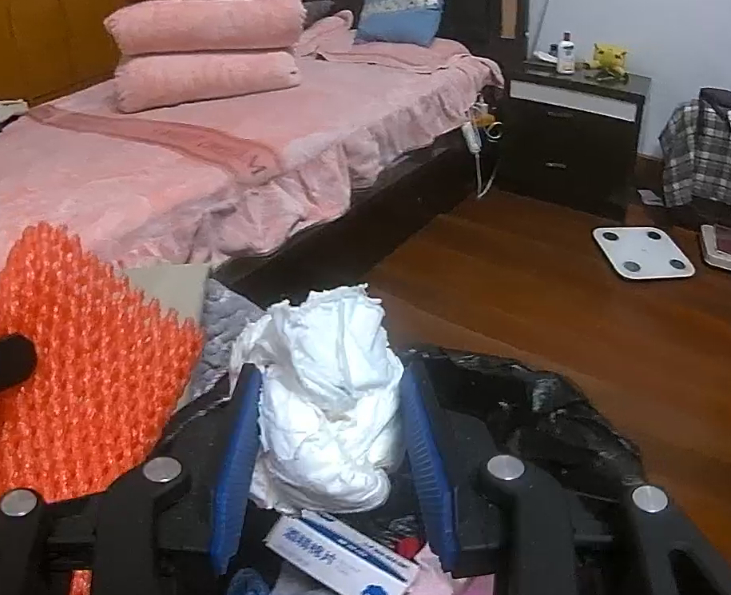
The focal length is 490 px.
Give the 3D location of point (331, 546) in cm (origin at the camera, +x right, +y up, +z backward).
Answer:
(-2.1, -17.2, -30.8)

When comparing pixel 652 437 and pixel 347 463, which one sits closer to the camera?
pixel 347 463

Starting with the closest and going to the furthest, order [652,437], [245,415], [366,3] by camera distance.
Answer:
1. [245,415]
2. [652,437]
3. [366,3]

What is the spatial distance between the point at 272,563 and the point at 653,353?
106.1cm

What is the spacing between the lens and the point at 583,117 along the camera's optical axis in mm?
1450

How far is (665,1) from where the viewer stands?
4.357 ft

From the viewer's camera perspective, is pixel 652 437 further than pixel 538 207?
No

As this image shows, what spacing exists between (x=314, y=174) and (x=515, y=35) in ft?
4.003

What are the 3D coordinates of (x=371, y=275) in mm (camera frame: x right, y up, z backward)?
(18, 61, -1380)

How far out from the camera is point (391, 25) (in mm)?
1733

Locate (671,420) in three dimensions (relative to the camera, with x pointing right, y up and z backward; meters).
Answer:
(0.666, -0.280, -0.897)

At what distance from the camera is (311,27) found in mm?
2021

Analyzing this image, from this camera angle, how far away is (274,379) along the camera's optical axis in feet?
0.387

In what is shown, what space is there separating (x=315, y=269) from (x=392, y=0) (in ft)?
4.258

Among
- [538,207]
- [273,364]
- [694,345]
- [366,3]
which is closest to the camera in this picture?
[273,364]

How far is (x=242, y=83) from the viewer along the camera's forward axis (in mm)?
1331

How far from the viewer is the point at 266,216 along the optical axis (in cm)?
100.2

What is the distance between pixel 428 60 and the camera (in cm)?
160.9

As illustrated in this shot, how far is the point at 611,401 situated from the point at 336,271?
741mm

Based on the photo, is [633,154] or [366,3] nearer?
[633,154]

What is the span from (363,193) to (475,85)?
73.9 centimetres

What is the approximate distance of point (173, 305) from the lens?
481 mm
